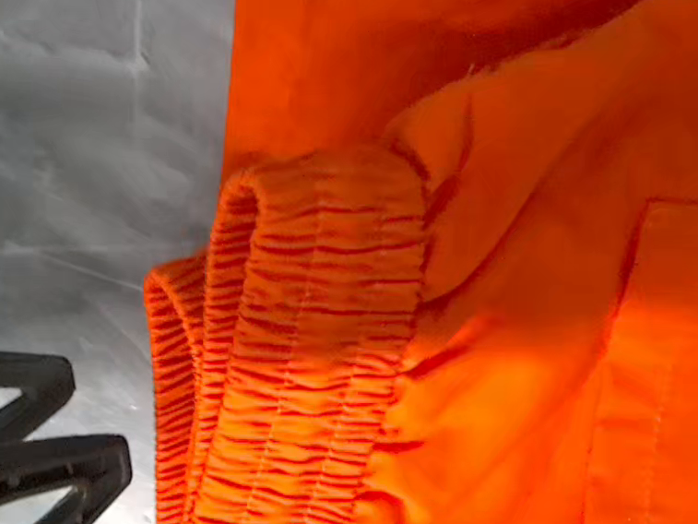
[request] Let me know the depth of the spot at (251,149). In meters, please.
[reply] 0.211
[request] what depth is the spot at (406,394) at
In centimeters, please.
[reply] 16.5
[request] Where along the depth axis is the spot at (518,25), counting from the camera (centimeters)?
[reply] 20.2
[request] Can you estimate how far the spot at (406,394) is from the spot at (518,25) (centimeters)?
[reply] 11.0
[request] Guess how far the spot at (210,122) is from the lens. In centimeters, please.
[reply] 22.0
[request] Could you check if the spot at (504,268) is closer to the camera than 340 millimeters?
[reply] yes
